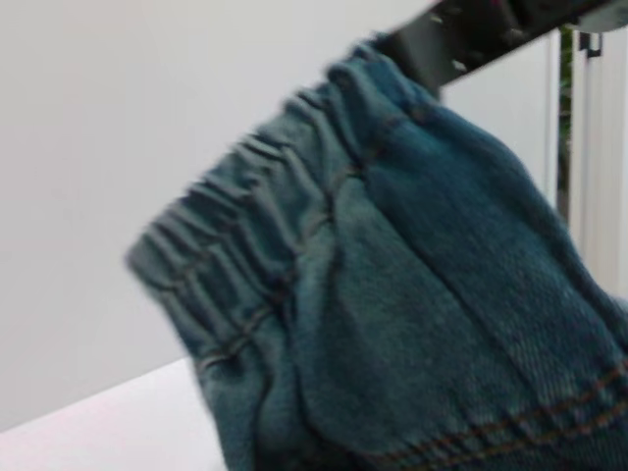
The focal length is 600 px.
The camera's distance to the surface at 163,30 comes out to forty-five centimetres.
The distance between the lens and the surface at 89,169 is forty-two centimetres.
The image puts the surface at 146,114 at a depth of forty-five centimetres.
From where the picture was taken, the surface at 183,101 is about forty-eight centimetres away.
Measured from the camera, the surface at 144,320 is forty-eight centimetres away.
